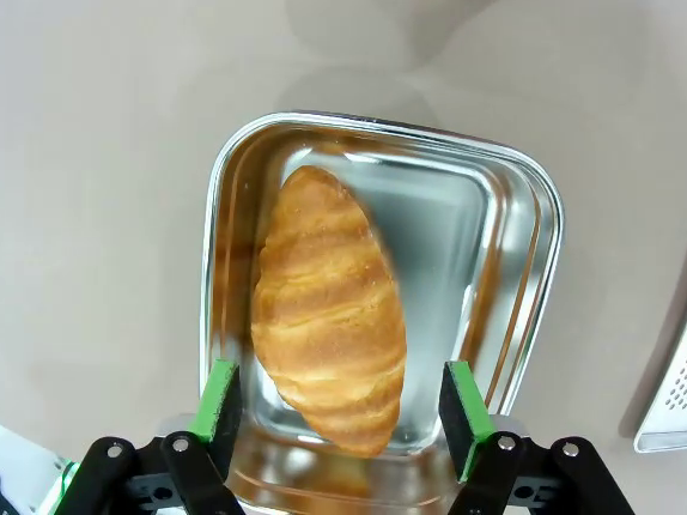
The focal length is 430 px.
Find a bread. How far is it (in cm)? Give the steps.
Position in the image: (327, 310)
Edge pixels: (253, 311), (402, 311)
Size in pixels = 402 - 253 = 149 px
Real size ~ 6.4 cm
Distance = focal length * real size / size in pixels = 430 * 6.4 / 149 = 18.5 cm
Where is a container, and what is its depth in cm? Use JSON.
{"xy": [467, 212], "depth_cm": 19.5}
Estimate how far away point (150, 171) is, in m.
0.203
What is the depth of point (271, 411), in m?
0.224
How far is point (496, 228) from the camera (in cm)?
19.3
